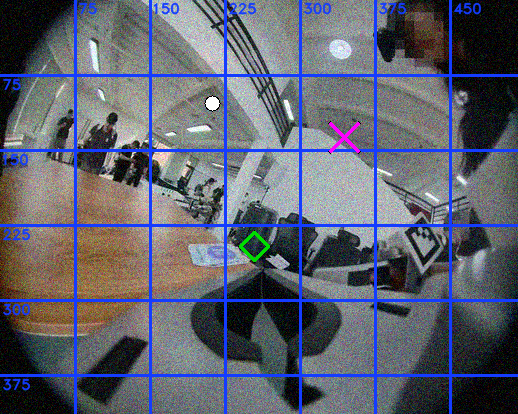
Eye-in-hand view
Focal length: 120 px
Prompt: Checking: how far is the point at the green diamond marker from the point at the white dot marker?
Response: 3.17 m

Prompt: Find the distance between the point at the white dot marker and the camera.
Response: 2.10 m

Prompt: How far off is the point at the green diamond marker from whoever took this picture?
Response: 2.28 m

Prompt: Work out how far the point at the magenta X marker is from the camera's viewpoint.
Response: 4.64 m

